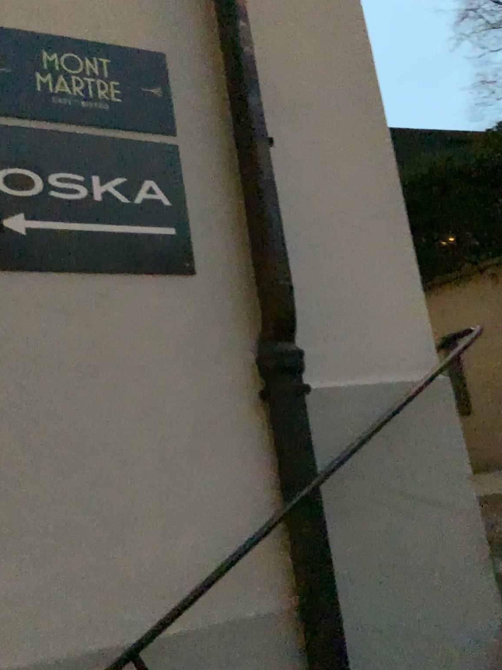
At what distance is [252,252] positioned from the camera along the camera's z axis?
79.5 inches

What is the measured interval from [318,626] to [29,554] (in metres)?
0.73

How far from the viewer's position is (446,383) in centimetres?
220

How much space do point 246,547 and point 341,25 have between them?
1809mm

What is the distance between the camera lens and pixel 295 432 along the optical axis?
6.11 ft

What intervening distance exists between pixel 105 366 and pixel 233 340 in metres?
0.37

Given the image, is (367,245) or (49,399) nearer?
(49,399)

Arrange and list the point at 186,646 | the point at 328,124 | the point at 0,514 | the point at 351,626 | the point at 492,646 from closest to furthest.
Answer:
the point at 0,514 → the point at 186,646 → the point at 351,626 → the point at 492,646 → the point at 328,124

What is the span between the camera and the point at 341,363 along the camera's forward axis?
2.09 m

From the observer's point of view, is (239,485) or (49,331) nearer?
(49,331)

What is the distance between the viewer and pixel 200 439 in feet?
6.00

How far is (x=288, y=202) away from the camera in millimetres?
2166

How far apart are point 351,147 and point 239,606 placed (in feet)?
4.85

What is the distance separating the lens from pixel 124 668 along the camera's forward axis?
1.60 m

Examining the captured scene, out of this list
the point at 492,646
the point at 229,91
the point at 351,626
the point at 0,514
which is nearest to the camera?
the point at 0,514

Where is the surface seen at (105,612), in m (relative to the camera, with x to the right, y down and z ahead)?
(-0.34, 0.64, 1.61)

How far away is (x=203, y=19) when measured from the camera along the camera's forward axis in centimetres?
223

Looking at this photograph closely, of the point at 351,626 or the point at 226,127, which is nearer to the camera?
the point at 351,626

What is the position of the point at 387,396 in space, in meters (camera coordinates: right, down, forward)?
(0.41, 0.18, 2.09)

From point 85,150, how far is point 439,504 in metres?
1.43

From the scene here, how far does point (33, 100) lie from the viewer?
1867mm

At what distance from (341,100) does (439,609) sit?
1.63 m

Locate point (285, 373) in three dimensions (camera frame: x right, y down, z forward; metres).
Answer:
(0.10, 0.11, 1.94)
